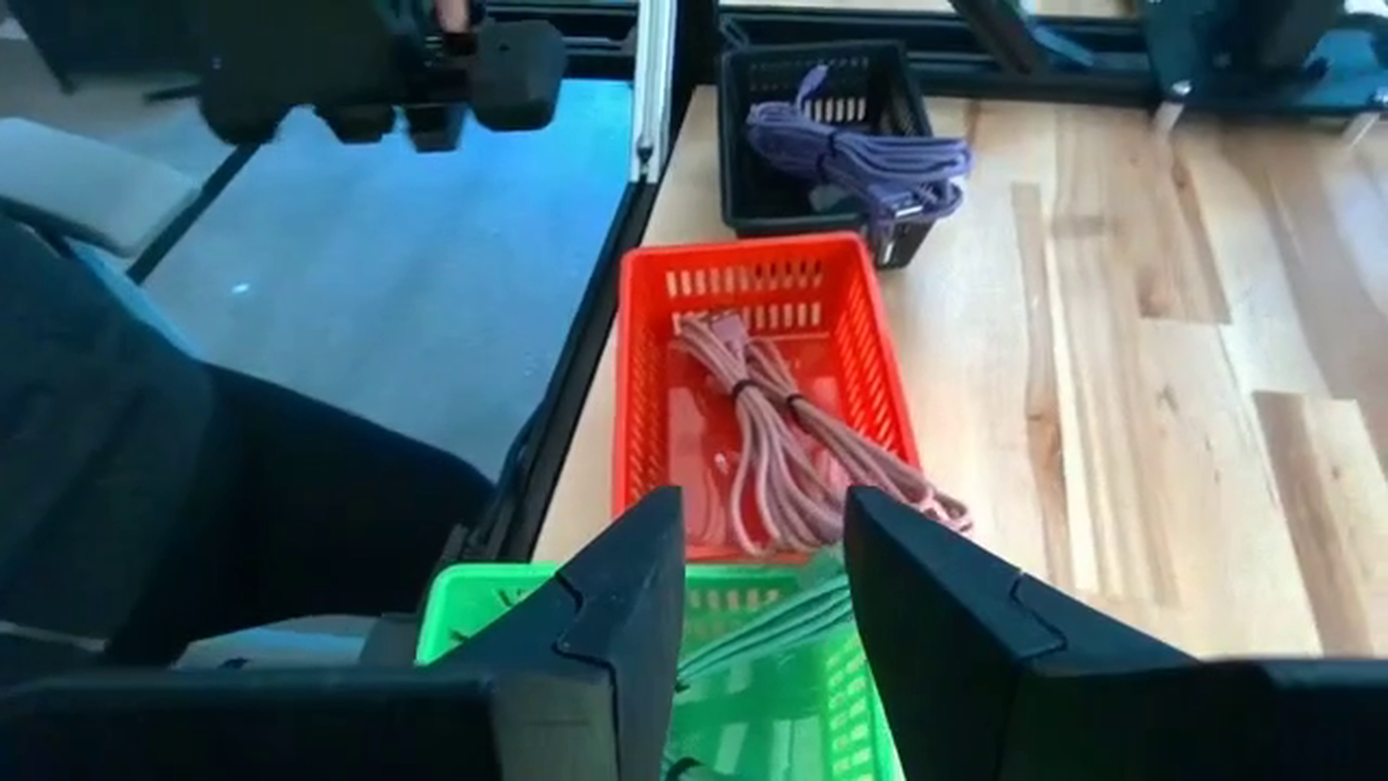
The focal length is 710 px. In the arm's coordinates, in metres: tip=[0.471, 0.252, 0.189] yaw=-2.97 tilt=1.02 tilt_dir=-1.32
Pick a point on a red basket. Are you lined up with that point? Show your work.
Red basket: pixel (747, 380)
Where the gripper would land, going straight down: (797, 753)
Gap right in the picture ≈ -0.010 m
Gap up in the picture ≈ 0.134 m
Picture right, in the arm's axes = (cos(yaw), sin(yaw)) = (cos(-2.97), sin(-2.97)) = (-0.985, -0.171)
Picture up, in the arm's axes = (-sin(yaw), cos(yaw)) = (0.171, -0.985)
Move = gap right × picture right + gap up × picture up = -0.010 × (-0.985, -0.171) + 0.134 × (0.171, -0.985) = (0.033, -0.130) m
Goal = tip + move = (0.471, 0.252) + (0.033, -0.130) = (0.504, 0.122) m
Length of the move = √(0.033² + (-0.130)²) = 0.134 m
Lined up (within 0.02 m)? 0.134 ≥ 0.02, so no
